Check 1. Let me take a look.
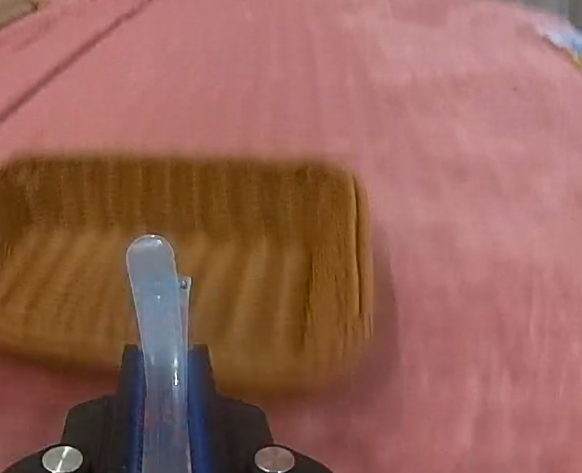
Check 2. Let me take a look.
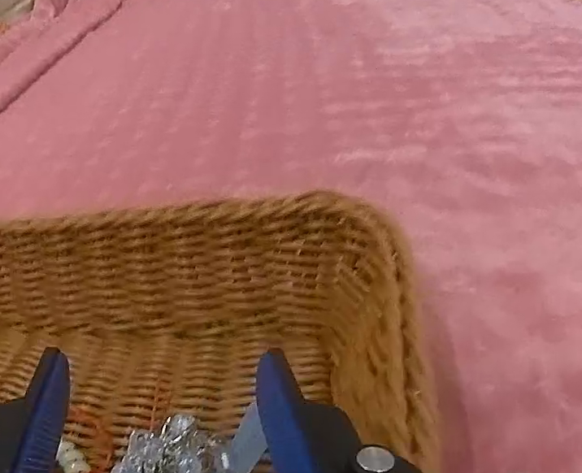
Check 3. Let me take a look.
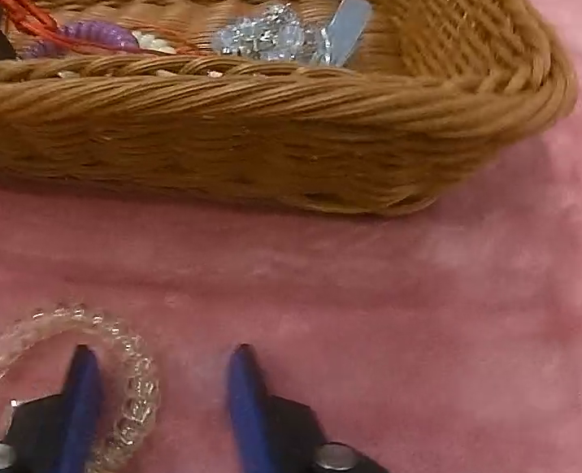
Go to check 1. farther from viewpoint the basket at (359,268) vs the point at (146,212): point at (146,212)
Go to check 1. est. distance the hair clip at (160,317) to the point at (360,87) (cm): 56
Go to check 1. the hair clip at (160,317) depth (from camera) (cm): 11
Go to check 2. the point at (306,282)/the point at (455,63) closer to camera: point at (306,282)
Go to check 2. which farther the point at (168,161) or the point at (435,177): point at (168,161)
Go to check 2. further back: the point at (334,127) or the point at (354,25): point at (354,25)
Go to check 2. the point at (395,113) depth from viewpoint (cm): 39
